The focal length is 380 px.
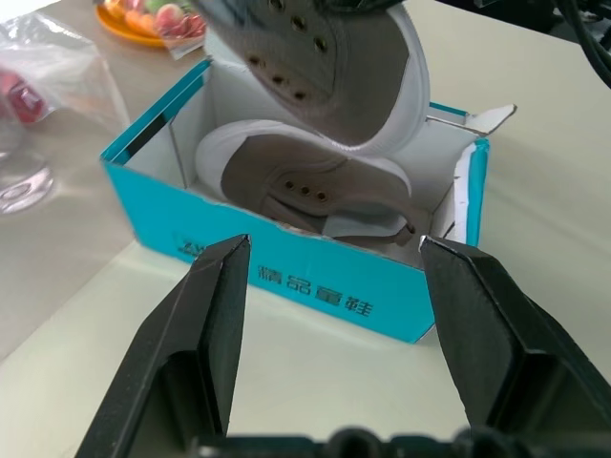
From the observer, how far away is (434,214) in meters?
0.287

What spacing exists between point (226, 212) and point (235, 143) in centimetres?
8.5

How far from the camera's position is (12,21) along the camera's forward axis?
29.3cm

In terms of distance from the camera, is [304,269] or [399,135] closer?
[399,135]

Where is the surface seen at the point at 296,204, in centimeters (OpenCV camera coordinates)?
(-0.6, -1.7, 24.4)

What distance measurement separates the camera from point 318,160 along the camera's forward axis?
0.254m

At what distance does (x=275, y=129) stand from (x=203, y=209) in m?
0.092

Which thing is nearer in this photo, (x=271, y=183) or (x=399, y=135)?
(x=399, y=135)

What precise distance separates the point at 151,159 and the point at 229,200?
55mm

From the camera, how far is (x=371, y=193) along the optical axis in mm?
244

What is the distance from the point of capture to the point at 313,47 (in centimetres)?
12.6

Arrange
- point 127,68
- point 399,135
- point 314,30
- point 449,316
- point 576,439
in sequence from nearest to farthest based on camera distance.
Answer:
1. point 576,439
2. point 449,316
3. point 314,30
4. point 399,135
5. point 127,68

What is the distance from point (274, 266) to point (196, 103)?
0.135 metres

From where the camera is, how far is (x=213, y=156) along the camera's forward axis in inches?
10.25

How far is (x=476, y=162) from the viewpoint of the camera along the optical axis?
8.86 inches

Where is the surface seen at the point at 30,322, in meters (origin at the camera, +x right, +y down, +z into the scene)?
(-0.176, 0.059, 0.237)

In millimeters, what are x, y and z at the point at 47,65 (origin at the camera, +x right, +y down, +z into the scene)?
(-197, -126, 282)

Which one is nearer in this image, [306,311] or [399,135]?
[399,135]

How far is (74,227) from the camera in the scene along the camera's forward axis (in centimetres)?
28.0

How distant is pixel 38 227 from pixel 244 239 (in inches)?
10.31

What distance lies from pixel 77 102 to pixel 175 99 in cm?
9.7

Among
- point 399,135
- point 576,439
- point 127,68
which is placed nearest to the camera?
point 576,439

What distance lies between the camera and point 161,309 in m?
0.069
